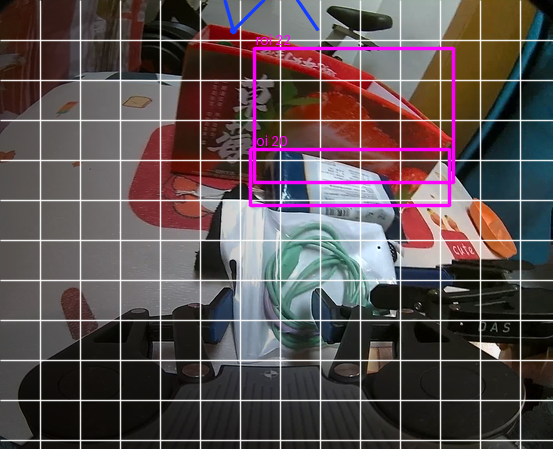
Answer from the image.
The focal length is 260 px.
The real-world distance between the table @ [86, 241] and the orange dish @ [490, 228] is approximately 24.7in.
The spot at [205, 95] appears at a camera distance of 7.1in.
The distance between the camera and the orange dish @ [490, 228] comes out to 15.1in.
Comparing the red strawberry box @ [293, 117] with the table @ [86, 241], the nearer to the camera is the table.
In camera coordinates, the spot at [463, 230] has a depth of 14.8in.
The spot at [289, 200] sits 7.8in from the camera.
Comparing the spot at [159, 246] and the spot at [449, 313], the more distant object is the spot at [159, 246].
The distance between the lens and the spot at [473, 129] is 26.9in.
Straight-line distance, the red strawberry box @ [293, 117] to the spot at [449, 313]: 7.5in.
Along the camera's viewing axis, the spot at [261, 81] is 7.1in out.
